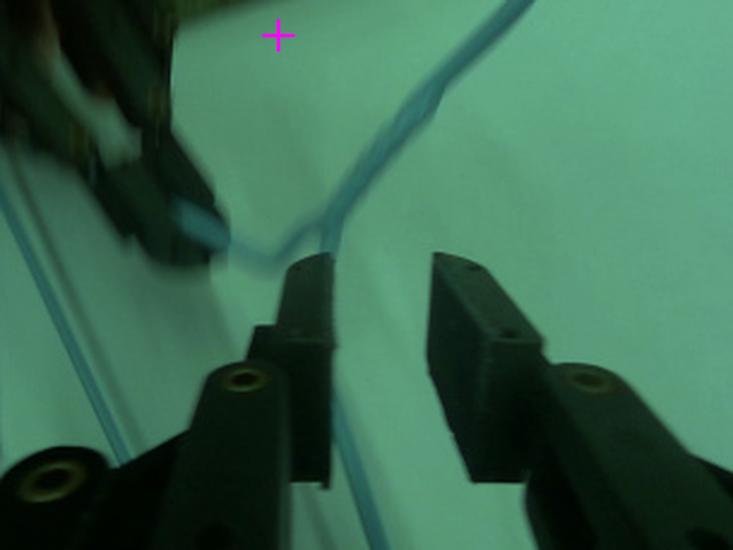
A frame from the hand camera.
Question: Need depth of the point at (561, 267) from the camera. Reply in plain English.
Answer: Approximately 20.3 cm.

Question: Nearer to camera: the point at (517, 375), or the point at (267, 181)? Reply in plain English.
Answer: The point at (517, 375) sits closer.

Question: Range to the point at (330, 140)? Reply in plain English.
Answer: It's about 23.6 cm away.

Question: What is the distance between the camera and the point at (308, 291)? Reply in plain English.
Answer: Maybe 9.3 cm.

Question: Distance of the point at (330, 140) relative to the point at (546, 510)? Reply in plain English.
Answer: Close to 19.5 cm.

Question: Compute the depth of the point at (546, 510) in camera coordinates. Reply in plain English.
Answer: The depth is 6.9 cm.

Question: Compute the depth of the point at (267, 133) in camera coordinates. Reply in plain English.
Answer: 24.0 cm.

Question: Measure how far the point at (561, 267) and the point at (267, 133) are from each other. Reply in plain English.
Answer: It's about 14.0 cm.

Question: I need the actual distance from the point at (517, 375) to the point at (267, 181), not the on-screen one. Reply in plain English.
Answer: Best guess: 17.5 cm.

